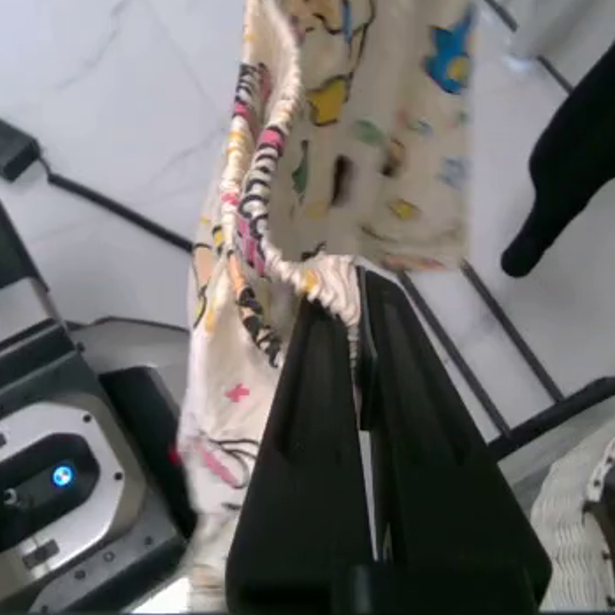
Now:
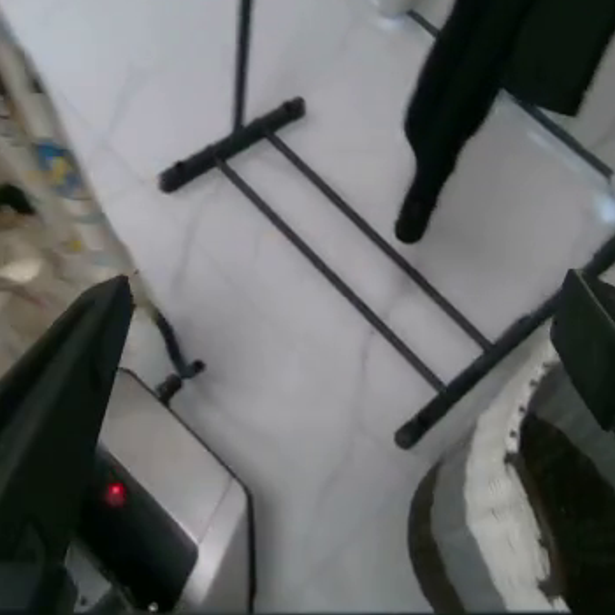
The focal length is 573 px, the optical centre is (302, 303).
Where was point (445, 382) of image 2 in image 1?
[511, 425]
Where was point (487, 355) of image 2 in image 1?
[560, 407]
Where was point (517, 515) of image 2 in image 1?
[586, 567]
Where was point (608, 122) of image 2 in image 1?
out of view
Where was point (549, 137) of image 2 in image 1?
out of view
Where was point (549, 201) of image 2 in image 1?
out of view
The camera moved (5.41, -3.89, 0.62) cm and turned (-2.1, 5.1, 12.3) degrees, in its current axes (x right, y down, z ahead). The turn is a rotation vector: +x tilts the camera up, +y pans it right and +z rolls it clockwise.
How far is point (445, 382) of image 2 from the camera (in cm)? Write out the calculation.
In image 1: (511, 425)
Lens distortion: small
With the camera's turn undone = (511, 425) rotated by (2.1, -5.1, -12.3) degrees = (472, 360)
Disparity in x = 472 − 445 = 27 px
Pixels from centre = 472 − 302 = 170 px
Depth = (focal length × move right − pixels from centre × move ahead) / disparity = (573 × 5.41 − 170 × 0.62) / 27 = (3099.93 − 105.4) / 27 = 2994.53 / 27 = 110.9 cm
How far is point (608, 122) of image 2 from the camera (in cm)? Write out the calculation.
In image 1: out of view, so can't triangulate
Depth by eye ≈ 135.3 cm
